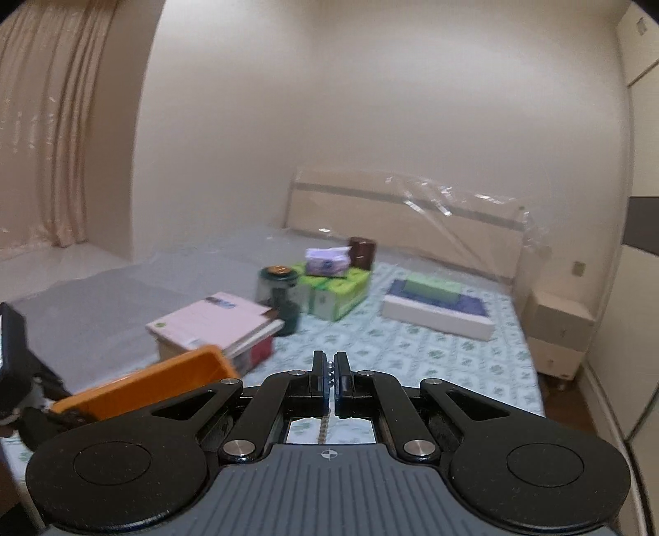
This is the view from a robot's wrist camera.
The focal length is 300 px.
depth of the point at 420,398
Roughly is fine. 8 cm
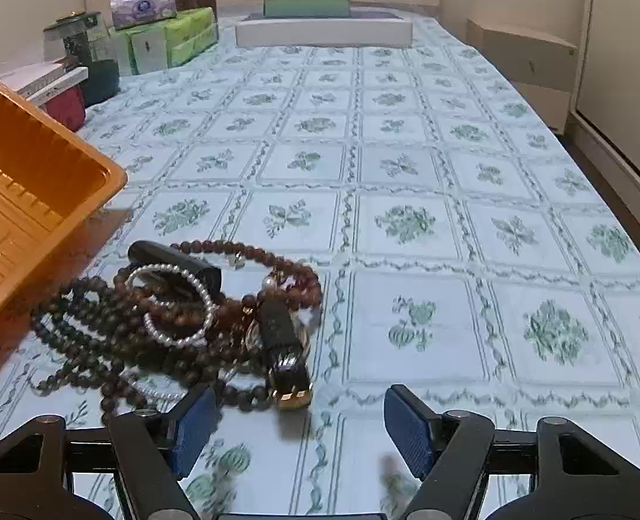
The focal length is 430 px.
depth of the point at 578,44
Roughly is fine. 164 cm
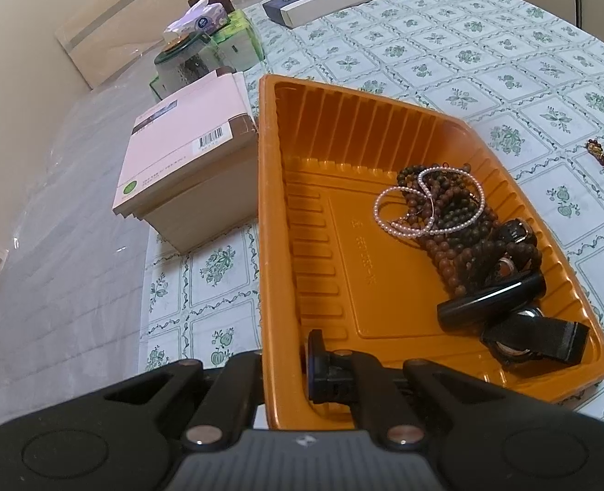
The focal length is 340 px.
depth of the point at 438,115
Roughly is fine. 30 cm
